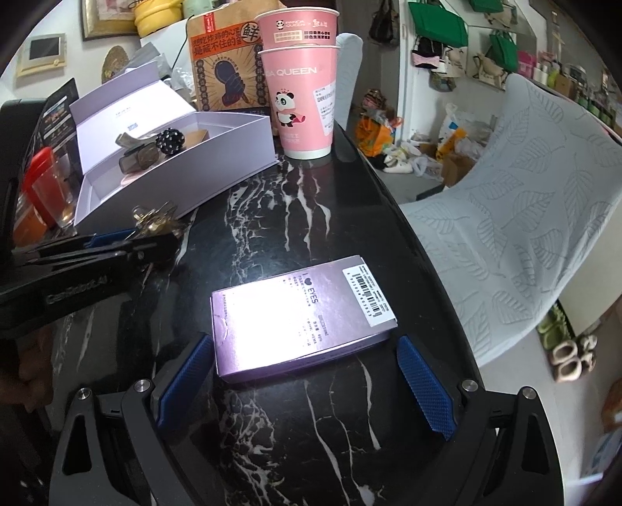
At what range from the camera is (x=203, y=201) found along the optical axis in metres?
0.216

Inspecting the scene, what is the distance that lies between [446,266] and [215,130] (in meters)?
0.531

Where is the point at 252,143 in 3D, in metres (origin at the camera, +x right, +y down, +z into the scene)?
(-0.056, -0.126, 0.221)

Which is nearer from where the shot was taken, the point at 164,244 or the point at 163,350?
the point at 163,350

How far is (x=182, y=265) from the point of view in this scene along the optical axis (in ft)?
0.546

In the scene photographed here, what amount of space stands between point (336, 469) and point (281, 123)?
0.963 ft

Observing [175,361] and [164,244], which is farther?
[164,244]

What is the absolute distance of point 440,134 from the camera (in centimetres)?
151.2

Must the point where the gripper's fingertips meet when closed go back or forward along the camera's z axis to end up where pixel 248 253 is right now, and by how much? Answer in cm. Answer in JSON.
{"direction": "forward", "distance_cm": 3.9}

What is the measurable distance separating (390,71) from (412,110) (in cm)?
46.1

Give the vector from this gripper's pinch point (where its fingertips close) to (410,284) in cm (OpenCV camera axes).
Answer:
(6.5, -2.5, 1.2)

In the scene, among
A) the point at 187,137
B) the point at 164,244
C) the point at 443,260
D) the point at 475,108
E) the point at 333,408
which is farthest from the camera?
the point at 475,108

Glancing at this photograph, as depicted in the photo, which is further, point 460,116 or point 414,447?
point 460,116

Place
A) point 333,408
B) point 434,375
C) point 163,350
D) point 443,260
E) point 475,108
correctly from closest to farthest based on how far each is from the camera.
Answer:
1. point 434,375
2. point 333,408
3. point 163,350
4. point 443,260
5. point 475,108

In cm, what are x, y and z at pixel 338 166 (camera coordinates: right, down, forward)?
(3.5, -10.9, 24.4)

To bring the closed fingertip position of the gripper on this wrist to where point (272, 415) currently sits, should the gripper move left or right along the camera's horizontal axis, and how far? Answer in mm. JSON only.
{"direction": "left", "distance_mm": 17}

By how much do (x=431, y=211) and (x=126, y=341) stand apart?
0.688 meters

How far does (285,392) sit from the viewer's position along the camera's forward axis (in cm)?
10.6

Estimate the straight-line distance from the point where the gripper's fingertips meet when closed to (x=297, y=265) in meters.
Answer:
0.047

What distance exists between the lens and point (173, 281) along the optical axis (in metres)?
0.156

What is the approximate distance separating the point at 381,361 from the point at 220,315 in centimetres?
8.7

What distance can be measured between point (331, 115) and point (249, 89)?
0.147 meters

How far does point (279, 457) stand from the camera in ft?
0.277

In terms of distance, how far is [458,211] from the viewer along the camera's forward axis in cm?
54.8

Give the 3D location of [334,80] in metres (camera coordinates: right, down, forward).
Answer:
(0.029, -0.193, 0.193)

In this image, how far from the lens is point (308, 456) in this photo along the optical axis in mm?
84

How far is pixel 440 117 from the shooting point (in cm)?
151.4
